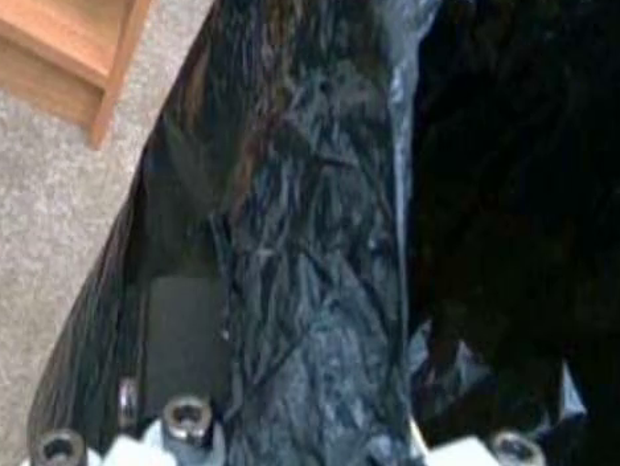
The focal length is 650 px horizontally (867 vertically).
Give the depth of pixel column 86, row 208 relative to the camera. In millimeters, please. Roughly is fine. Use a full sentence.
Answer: Relative to the camera, pixel column 86, row 208 sits at a depth of 563mm.
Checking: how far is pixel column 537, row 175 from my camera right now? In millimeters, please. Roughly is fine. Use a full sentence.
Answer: From the viewpoint of this photo, pixel column 537, row 175 is 225mm away.
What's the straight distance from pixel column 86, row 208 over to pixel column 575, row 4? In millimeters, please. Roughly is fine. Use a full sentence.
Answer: As the crow flies, pixel column 86, row 208 to pixel column 575, row 4 is 455mm.
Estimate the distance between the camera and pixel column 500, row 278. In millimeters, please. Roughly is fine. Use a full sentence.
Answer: The camera's distance to pixel column 500, row 278 comes out to 235mm.
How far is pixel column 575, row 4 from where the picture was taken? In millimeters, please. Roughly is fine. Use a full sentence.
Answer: From the lens, pixel column 575, row 4 is about 201mm away.
